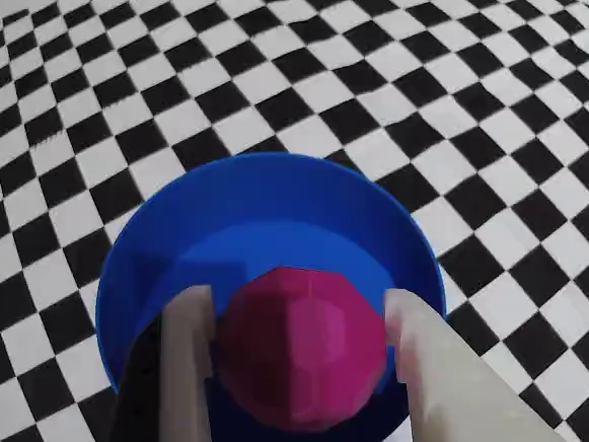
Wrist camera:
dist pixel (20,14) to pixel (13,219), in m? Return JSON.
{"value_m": 0.171}
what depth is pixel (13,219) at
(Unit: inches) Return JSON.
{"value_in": 8.6}
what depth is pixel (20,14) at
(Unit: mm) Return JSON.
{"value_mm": 302}
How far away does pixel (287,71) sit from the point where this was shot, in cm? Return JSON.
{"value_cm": 25.6}
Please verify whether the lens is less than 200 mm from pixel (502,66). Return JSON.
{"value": false}
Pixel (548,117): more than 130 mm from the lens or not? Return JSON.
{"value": true}
